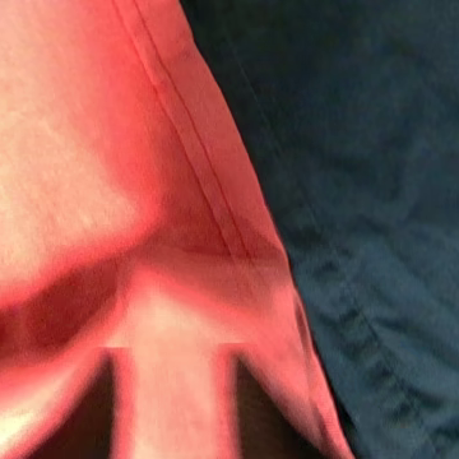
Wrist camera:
Dragging the orange fabric @ x=21, y=231 to the left in the image: toward the centre or away from the centre?
(A) away from the centre
(B) toward the centre
(A) away from the centre
Would panning the wrist camera slightly right bring the orange fabric @ x=21, y=231 nearer the image centre?
(A) yes
(B) no
(B) no
